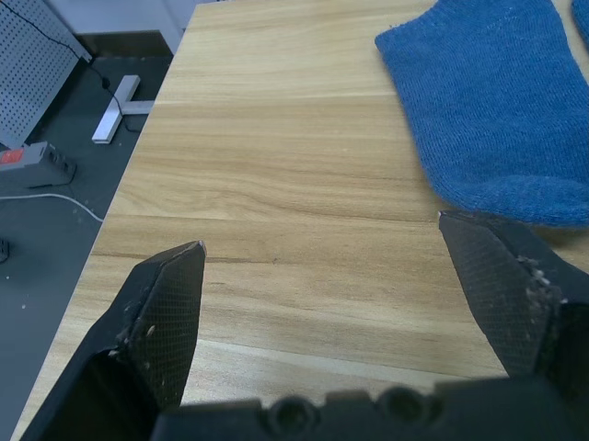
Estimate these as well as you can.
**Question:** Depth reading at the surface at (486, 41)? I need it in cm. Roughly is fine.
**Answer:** The photo places the surface at (486, 41) at a depth of 22 cm.

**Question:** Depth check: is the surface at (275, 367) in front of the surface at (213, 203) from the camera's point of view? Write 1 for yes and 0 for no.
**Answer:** 1

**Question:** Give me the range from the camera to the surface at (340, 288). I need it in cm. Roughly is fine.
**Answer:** The photo places the surface at (340, 288) at a depth of 17 cm.

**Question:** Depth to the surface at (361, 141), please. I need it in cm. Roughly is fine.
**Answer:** From the lens, the surface at (361, 141) is about 21 cm away.

